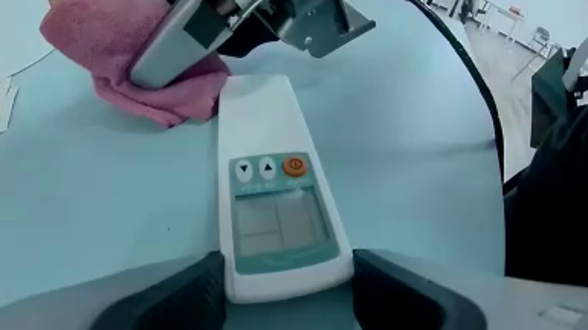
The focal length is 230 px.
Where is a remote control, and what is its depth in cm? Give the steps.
Location: (272, 184)
Edge pixels: (219, 193), (326, 179)
Span in pixels = √((326 − 219)² + (193 − 179)²) = 108 px
Actual span ≈ 5.3 cm
Distance from the camera = focal length × actual span ÷ span in pixels = 230 × 5.3 ÷ 108 = 11.3 cm
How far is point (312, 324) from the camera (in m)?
0.087
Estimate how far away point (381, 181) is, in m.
0.148
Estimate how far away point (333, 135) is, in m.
0.173
